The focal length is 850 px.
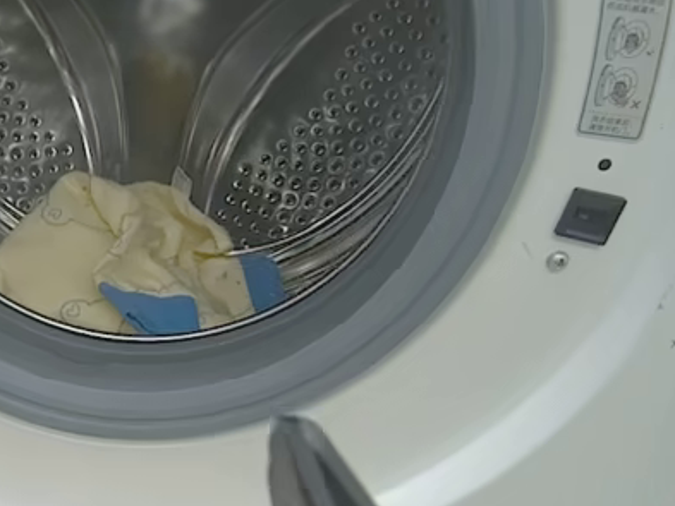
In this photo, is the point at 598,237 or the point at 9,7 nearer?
the point at 598,237

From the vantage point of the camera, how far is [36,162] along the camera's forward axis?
0.700 m

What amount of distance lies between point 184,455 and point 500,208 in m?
0.188

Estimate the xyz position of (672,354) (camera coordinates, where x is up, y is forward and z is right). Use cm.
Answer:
(-4.4, 39.7, 13.5)

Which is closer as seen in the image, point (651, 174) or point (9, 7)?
point (651, 174)

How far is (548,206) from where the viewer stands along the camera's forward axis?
1.242ft

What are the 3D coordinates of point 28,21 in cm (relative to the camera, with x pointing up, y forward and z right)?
(18.7, 64.9, -24.1)

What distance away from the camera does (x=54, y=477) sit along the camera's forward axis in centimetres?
41.4

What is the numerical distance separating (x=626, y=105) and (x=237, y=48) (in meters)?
0.372

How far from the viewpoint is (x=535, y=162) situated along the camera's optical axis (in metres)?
0.369

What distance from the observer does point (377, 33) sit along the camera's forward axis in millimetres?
685

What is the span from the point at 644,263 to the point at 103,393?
9.47 inches

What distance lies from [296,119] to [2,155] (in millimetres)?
251

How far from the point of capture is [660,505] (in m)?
0.439

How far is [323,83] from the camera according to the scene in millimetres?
698

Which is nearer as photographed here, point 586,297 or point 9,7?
point 586,297

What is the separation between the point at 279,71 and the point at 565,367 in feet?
1.208

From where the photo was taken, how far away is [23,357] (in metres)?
0.392

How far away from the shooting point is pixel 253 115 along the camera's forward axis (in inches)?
27.68

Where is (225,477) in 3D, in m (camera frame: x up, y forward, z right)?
(-0.115, 0.427, -0.055)

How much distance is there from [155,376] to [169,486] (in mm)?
61
